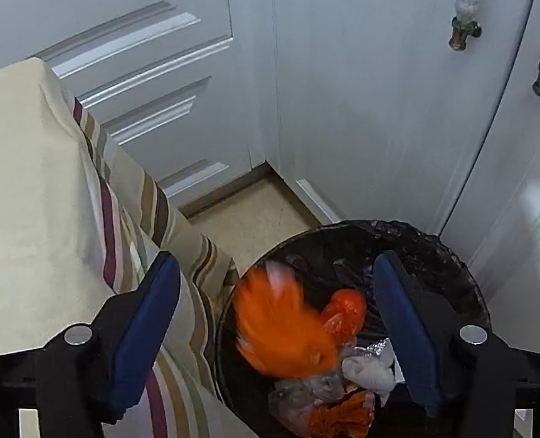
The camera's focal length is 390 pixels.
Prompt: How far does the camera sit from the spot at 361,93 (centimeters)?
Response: Around 41.9 cm.

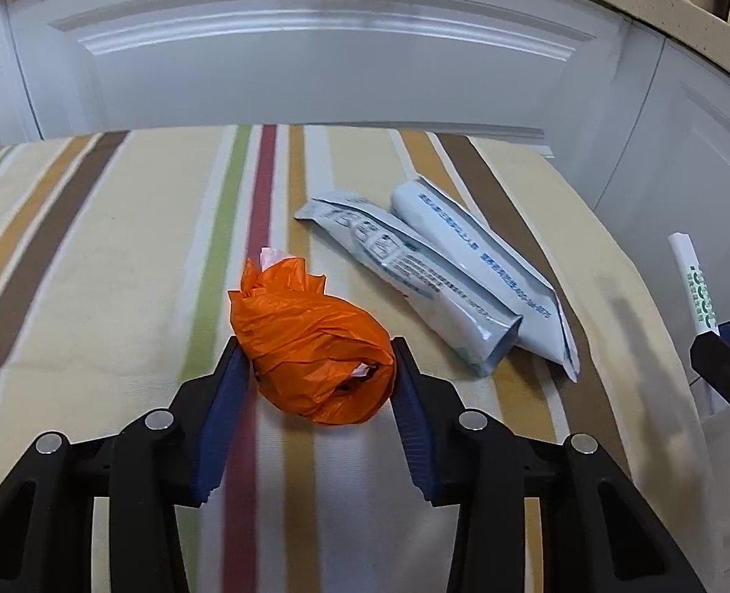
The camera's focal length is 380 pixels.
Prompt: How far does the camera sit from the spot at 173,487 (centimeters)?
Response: Around 6.2 cm.

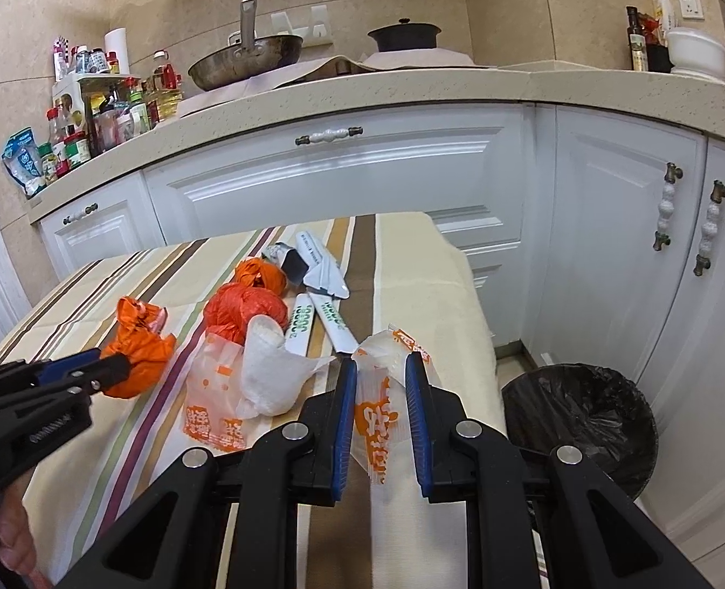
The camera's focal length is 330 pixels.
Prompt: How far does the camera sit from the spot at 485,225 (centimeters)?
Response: Around 66.2 cm.

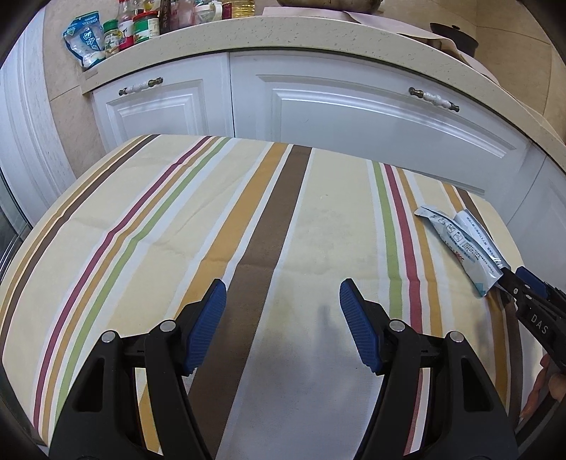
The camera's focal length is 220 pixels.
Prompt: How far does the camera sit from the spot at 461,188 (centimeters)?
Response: Around 43.0 cm.

